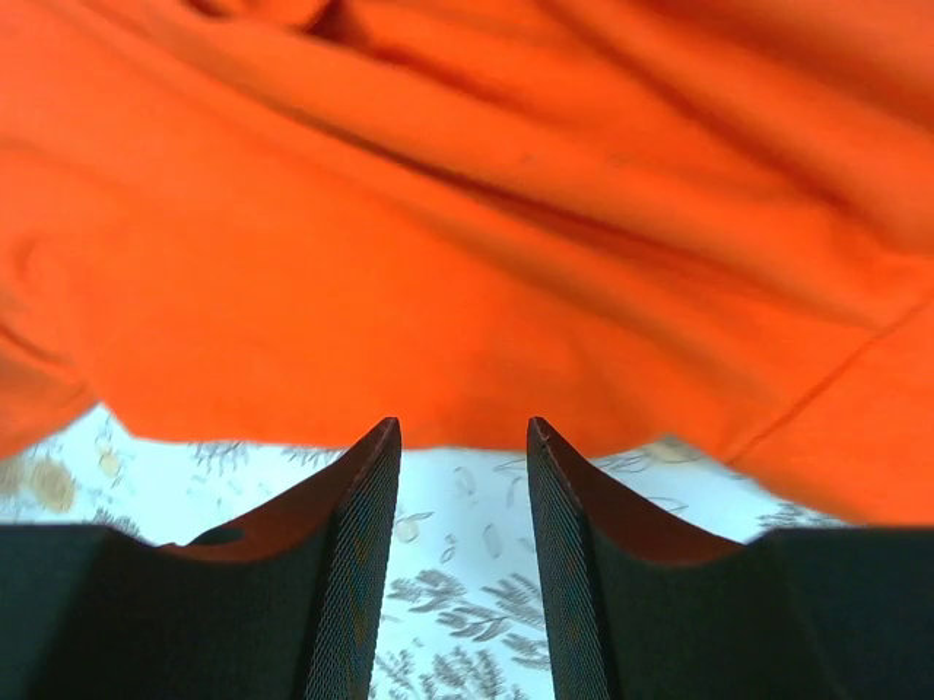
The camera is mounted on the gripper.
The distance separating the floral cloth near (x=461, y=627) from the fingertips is 0.11 m.
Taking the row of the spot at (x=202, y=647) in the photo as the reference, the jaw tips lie above it.
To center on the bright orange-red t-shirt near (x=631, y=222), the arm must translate right.
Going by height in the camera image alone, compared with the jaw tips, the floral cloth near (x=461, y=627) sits lower.
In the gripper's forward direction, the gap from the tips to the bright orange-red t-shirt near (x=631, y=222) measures 0.05 m.
